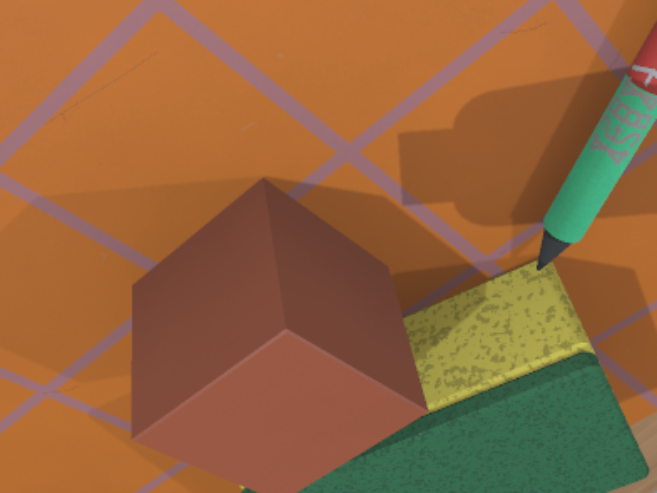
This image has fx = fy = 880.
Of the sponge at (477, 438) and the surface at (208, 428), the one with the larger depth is the sponge at (477, 438).
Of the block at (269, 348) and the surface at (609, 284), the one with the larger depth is the surface at (609, 284).
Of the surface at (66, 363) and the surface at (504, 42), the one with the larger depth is the surface at (66, 363).
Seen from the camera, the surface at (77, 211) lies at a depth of 0.203 meters.
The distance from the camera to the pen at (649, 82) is 0.190 meters.
